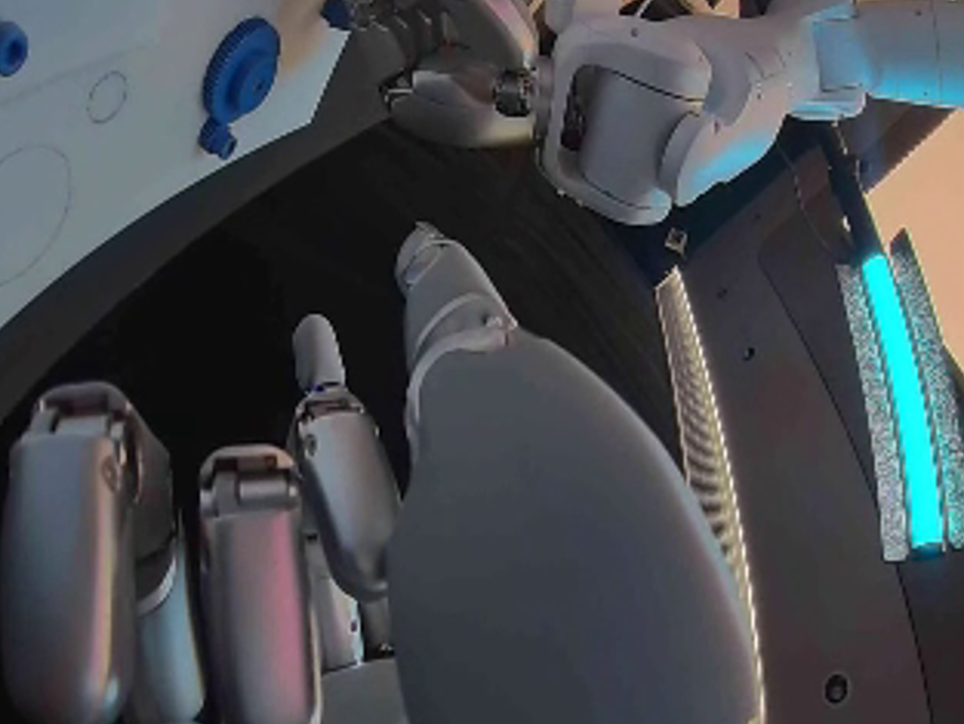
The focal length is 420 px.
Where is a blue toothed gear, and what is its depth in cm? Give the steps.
Pixel: (241, 72)
Edge pixels: (215, 124), (266, 22)
Apparent size = sqrt((266 - 215)**2 + (124 - 22)**2) = 114 px
Actual size ~ 6.1 cm
Depth = focal length * actual size / apparent size = 420 * 6.1 / 114 = 22.5 cm
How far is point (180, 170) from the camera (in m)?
0.238
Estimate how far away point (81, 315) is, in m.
0.232
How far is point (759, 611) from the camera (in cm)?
111.2
